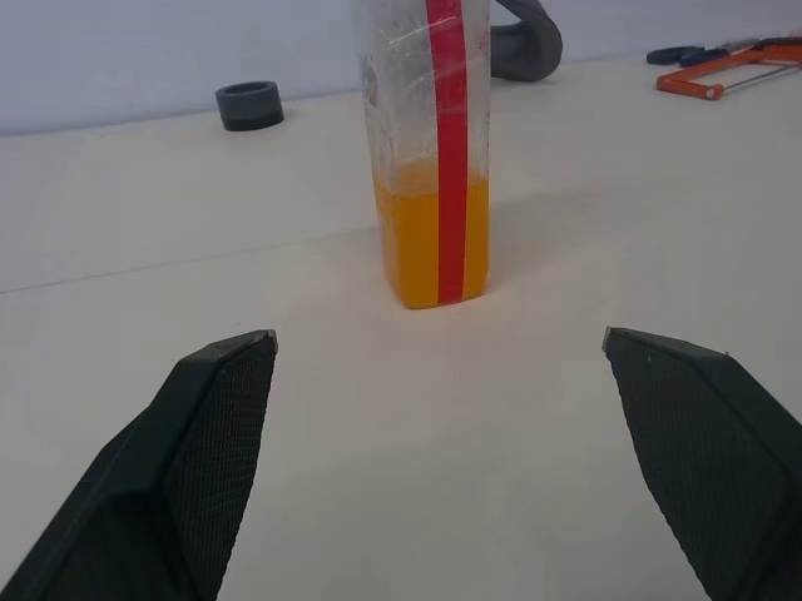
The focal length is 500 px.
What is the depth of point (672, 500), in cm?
8.0
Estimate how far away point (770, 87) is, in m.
0.468
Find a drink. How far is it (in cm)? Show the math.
Position in the image: (435, 242)
Opposite edges: (370, 154), (488, 154)
Size in the image = 488 - 370 = 118 px
Physical size: about 4.7 cm
Depth = focal length * physical size / size in the image = 500 * 4.7 / 118 = 19.9 cm
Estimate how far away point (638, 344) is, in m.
0.091
